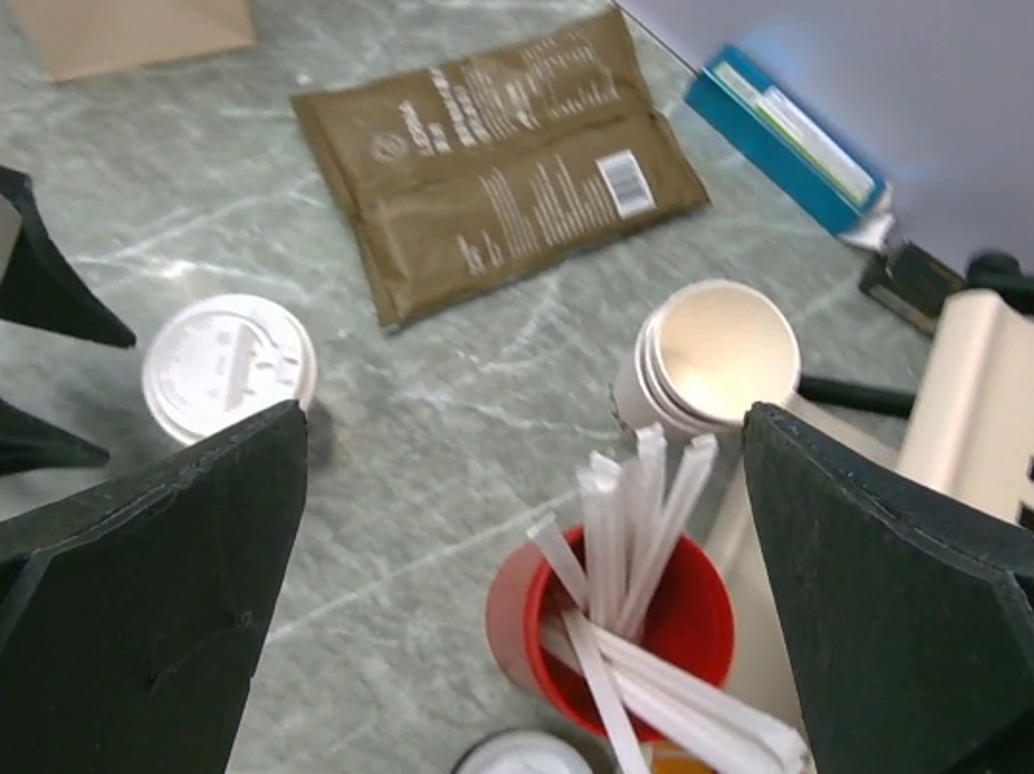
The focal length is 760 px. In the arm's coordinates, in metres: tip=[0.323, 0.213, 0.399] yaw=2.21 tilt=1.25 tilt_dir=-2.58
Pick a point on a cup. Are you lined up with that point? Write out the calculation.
Cup: at (689, 621)
Spot straight below the gripper: (426, 553)
Offset right in the picture ≈ 0.143 m
Offset up in the picture ≈ -0.041 m
Picture right, in the arm's axes = (cos(yaw), sin(yaw)) = (cos(2.21), sin(2.21)) = (-0.597, 0.803)
Picture up, in the arm's axes = (-sin(yaw), cos(yaw)) = (-0.803, -0.597)
Move = offset right · picture right + offset up · picture up = 0.143 · (-0.597, 0.803) + (-0.041) · (-0.803, -0.597) = (-0.052, 0.139) m
Goal = tip + move = (0.323, 0.213) + (-0.052, 0.139) = (0.271, 0.352) m
Distance to move = √((-0.052)² + 0.139²) = 0.148 m
Lined up (within 0.02 m)? 0.148 ≥ 0.02, so no
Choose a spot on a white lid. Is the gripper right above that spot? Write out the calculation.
White lid: at (233, 354)
Spot straight below the gripper: (426, 553)
Offset right in the picture ≈ -0.114 m
Offset up in the picture ≈ 0.093 m
Picture right, in the arm's axes = (cos(yaw), sin(yaw)) = (cos(2.21), sin(2.21)) = (-0.597, 0.803)
Picture up, in the arm's axes = (-sin(yaw), cos(yaw)) = (-0.803, -0.597)
Move = offset right · picture right + offset up · picture up = -0.114 · (-0.597, 0.803) + 0.093 · (-0.803, -0.597) = (-0.007, -0.147) m
Goal = tip + move = (0.323, 0.213) + (-0.007, -0.147) = (0.316, 0.066) m
Distance to move = √((-0.007)² + (-0.147)²) = 0.147 m
Lined up (within 0.02 m)? 0.147 ≥ 0.02, so no
